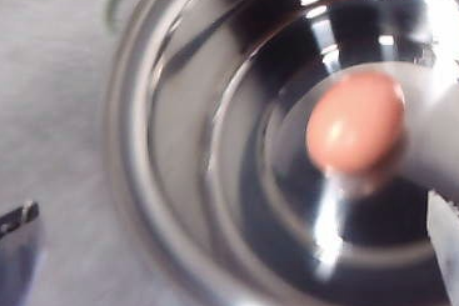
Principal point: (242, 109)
- Determine the 3D coordinates of the steamer in the camera frame, defined as x right, y down, z forward, and express them in cm.
= -2.5, -0.5, 30.2
- Find the displacement vector from the gripper fingertips to the egg, in cm, with components along the camera axes, x right, y down, z forward.
= 5.6, -1.8, 14.0
